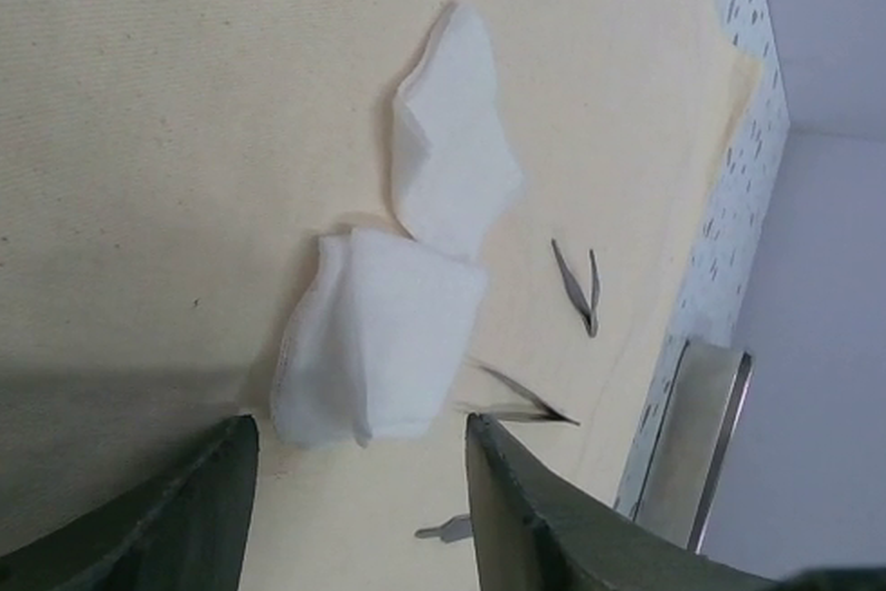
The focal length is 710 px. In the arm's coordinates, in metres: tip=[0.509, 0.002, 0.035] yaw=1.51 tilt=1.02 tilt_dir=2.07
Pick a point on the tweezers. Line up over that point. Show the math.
Tweezers: pixel (588, 308)
Going straight down, the gripper lands at: (303, 399)
Error right in the picture ≈ 0.198 m
Error up in the picture ≈ -0.041 m (as if seen from straight overhead; perspective puts the point's pixel above the landing spot)
Picture right, in the arm's axes = (cos(yaw), sin(yaw)) = (cos(1.51), sin(1.51)) = (0.061, 0.998)
Picture up, in the arm's axes = (-sin(yaw), cos(yaw)) = (-0.998, 0.061)
Move = error right × picture right + error up × picture up = 0.198 × (0.061, 0.998) + (-0.041) × (-0.998, 0.061) = (0.053, 0.195) m
New position = tip + move = (0.509, 0.002) + (0.053, 0.195) = (0.562, 0.197) m
Length of the move = √(0.053² + 0.195²) = 0.202 m
Lined up to begin with (within 0.02 m)? 0.202 ≥ 0.02, so no
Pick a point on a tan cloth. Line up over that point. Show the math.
Tan cloth: pixel (102, 87)
Going straight down, the gripper lands at: (303, 399)
Error right in the picture ≈ -0.038 m
Error up in the picture ≈ 0.069 m
Picture right, in the arm's axes = (cos(yaw), sin(yaw)) = (cos(1.51), sin(1.51)) = (0.061, 0.998)
Picture up, in the arm's axes = (-sin(yaw), cos(yaw)) = (-0.998, 0.061)
Move = error right × picture right + error up × picture up = -0.038 × (0.061, 0.998) + 0.069 × (-0.998, 0.061) = (-0.071, -0.034) m
New position = tip + move = (0.509, 0.002) + (-0.071, -0.034) = (0.438, -0.032) m
Length of the move = √((-0.071)² + (-0.034)²) = 0.079 m
Lined up to begin with (within 0.02 m)? 0.079 ≥ 0.02, so no
